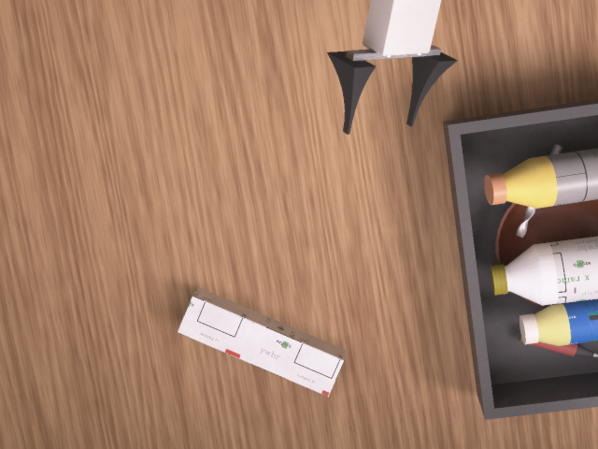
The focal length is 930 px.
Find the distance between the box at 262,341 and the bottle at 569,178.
0.355 m
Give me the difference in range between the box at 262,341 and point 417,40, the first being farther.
0.227 m behind.
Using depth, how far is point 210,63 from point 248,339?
My estimate is 0.293 m.
